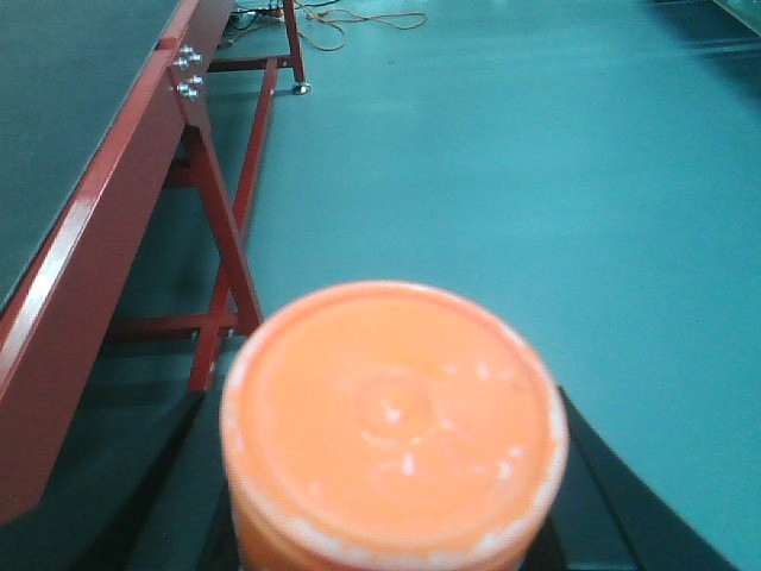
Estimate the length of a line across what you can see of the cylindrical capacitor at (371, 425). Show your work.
True size ~ 5.1 cm
Edge pixels: (220, 425), (566, 425)
Apparent size = 566 - 220 = 346 px
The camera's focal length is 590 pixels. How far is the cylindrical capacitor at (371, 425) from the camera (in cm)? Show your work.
Depth = focal length * true size / apparent size = 590 * 5.1 / 346 = 8.7 cm
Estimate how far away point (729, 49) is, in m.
2.326
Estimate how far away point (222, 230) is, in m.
1.182
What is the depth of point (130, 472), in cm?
9.2
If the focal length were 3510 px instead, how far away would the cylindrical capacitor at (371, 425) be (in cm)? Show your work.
Depth = focal length * true size / apparent size = 3510 * 5.1 / 346 = 51.7 cm
